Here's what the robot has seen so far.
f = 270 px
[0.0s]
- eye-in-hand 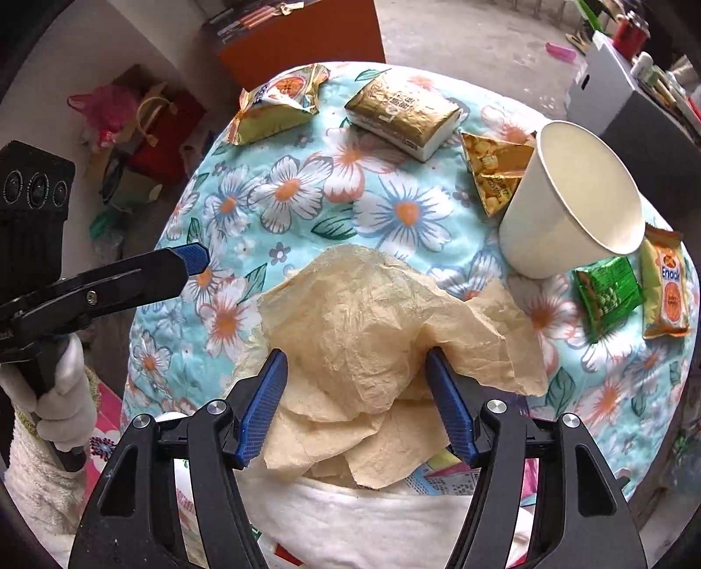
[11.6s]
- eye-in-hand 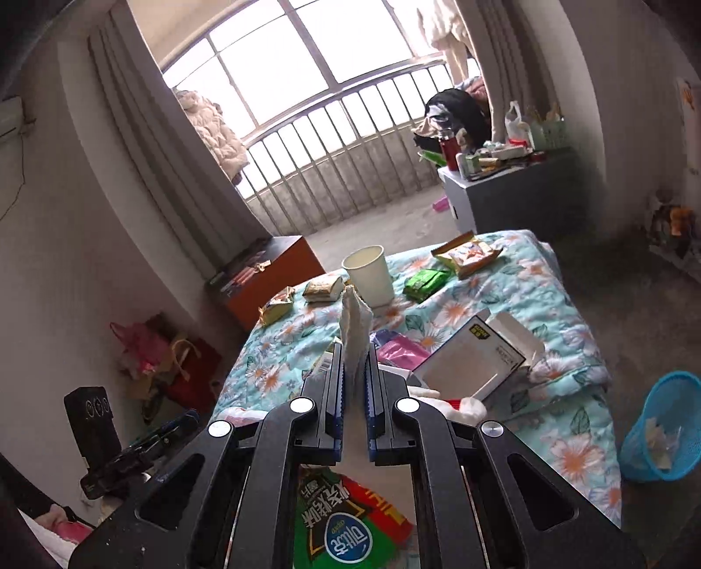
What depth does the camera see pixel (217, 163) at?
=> 1054 mm.
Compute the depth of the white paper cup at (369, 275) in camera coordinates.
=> 399 mm.
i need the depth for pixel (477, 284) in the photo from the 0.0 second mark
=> 143 mm.
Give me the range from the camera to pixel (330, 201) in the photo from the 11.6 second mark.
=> 2225 mm.
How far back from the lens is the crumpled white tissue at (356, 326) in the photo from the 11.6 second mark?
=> 105 mm.
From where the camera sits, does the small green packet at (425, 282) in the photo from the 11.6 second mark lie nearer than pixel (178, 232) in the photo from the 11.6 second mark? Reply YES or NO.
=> YES.
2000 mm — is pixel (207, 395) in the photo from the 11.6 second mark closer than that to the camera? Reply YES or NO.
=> YES.
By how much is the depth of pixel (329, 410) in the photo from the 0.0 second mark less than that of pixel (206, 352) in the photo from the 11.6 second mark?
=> 1080 mm.
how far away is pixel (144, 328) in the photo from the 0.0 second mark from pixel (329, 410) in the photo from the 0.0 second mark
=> 218 mm.
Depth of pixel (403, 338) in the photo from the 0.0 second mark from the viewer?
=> 95 mm.
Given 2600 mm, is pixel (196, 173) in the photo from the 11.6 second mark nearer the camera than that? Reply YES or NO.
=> YES.
